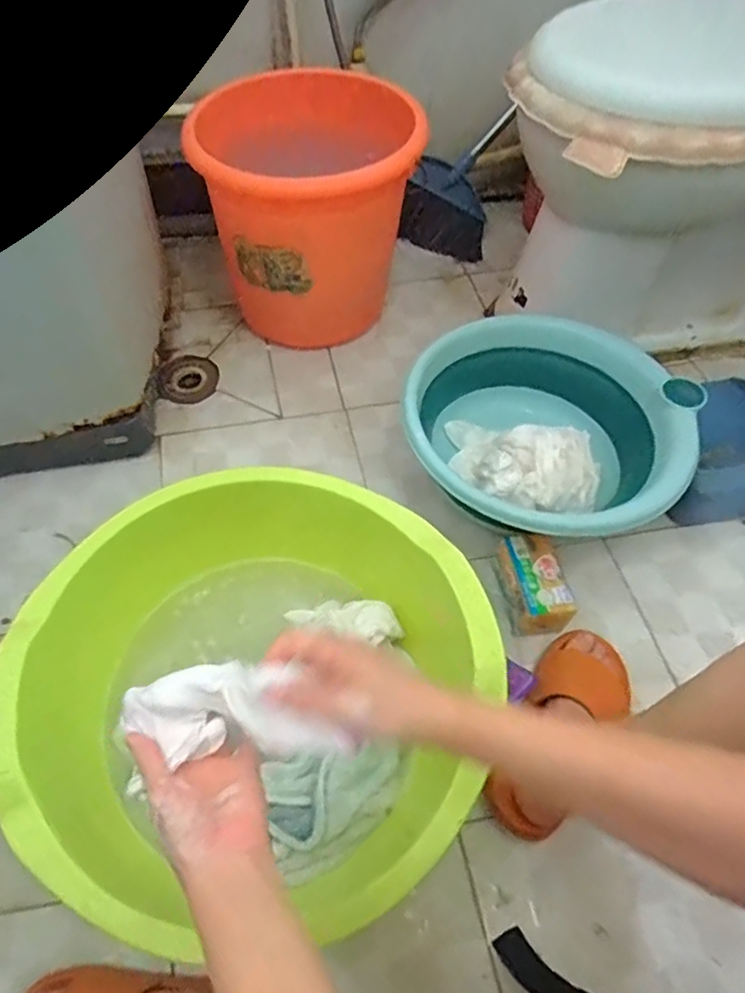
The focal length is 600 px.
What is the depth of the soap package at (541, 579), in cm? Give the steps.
Endpoints: (518, 534), (549, 634)
Physical size ~ 13.0 cm
Apparent size = sqrt((549 - 518)**2 + (634 - 534)**2) = 105 px
Distance from the camera = focal length * physical size / apparent size = 600 * 13.0 / 105 = 74.3 cm
